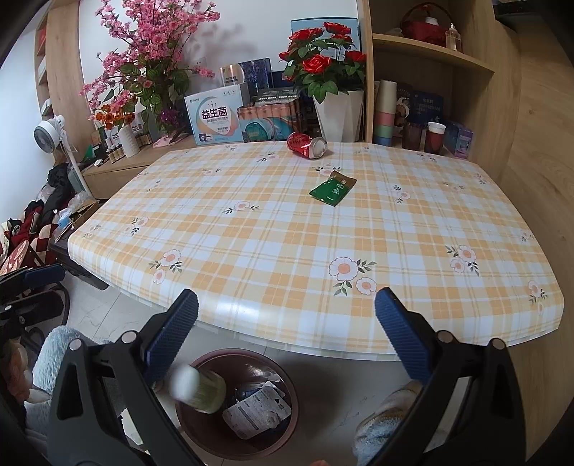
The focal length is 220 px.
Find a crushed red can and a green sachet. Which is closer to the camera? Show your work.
Crushed red can: pixel (305, 146), depth ≈ 51.3 cm
Green sachet: pixel (335, 188), depth ≈ 40.9 cm
Depths: 40.9 < 51.3
Closer to the camera: green sachet
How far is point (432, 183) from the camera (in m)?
0.430
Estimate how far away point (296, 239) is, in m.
0.335
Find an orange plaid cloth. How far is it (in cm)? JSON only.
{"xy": [280, 266], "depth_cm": 29.8}
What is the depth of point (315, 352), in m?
0.226
